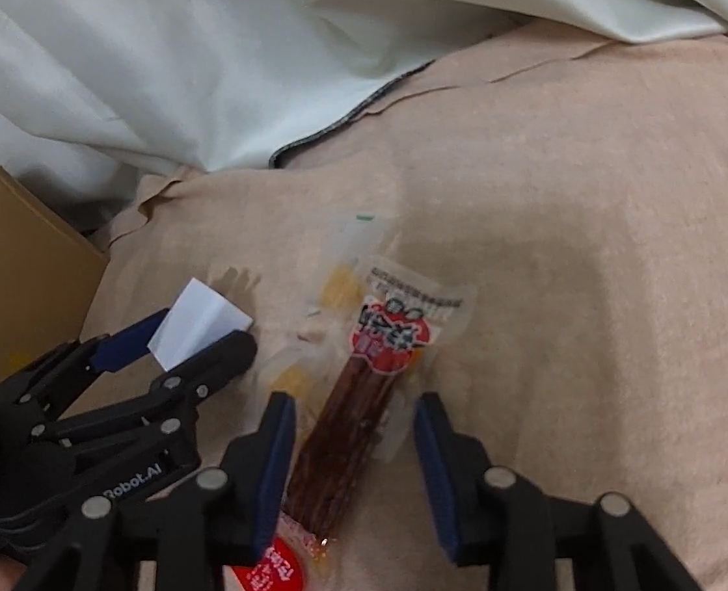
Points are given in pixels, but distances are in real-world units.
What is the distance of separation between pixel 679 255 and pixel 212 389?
0.602ft

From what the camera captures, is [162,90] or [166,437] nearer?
[166,437]

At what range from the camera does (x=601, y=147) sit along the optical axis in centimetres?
14.1

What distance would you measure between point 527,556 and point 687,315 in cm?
9.2

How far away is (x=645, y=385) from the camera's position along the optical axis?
0.094m

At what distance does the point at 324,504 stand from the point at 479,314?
0.267 feet

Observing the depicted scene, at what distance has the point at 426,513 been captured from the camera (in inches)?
4.17

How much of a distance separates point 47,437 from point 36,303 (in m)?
0.228

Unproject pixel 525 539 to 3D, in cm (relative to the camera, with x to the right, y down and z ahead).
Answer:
(3.0, 4.5, 5.9)

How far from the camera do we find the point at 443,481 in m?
0.082

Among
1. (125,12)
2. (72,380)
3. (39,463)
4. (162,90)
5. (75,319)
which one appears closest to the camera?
(39,463)

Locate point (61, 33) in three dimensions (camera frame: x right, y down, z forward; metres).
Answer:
(-0.227, -0.200, 0.185)

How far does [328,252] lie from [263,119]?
164 mm

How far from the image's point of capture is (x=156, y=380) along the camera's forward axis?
0.460ft

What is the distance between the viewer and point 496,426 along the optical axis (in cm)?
11.1

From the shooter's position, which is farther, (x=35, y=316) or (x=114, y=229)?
(x=114, y=229)

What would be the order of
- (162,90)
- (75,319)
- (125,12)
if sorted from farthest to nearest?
(75,319)
(162,90)
(125,12)

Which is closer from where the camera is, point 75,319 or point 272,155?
point 272,155

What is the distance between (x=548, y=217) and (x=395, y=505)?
11.5cm

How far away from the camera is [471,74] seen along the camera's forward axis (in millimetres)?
203

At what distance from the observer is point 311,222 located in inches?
8.11

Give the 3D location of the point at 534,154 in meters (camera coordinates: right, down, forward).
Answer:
(0.075, -0.062, 0.157)

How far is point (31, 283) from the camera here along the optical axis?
0.261m
